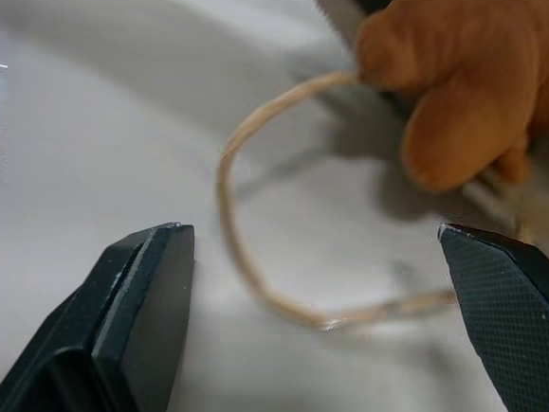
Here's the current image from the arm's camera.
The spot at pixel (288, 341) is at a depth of 100 mm.
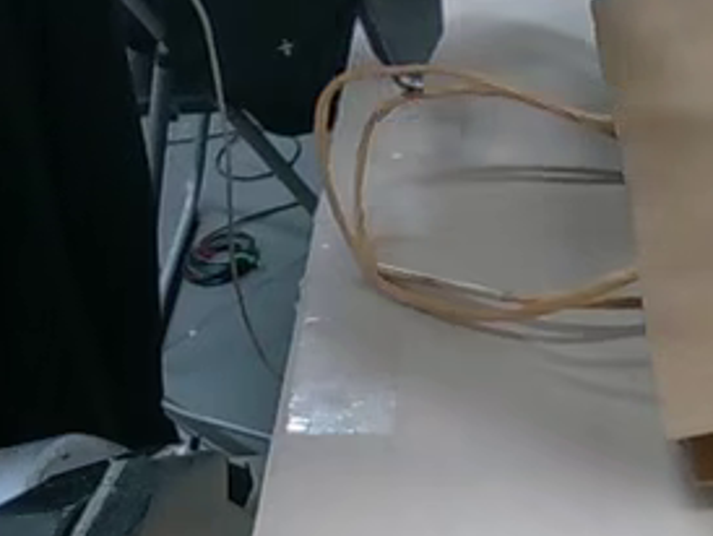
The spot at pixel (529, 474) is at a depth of 231 mm.
